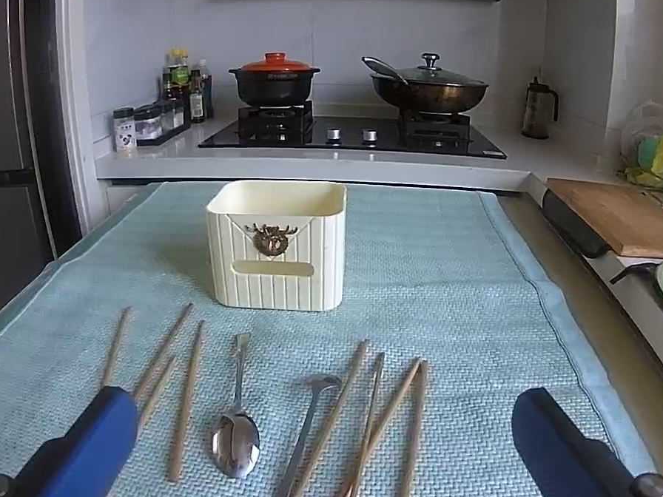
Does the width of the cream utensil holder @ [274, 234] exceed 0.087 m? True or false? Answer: true
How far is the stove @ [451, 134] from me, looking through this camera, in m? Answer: roughly 1.118 m
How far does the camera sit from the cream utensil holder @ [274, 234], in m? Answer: roughly 0.505 m
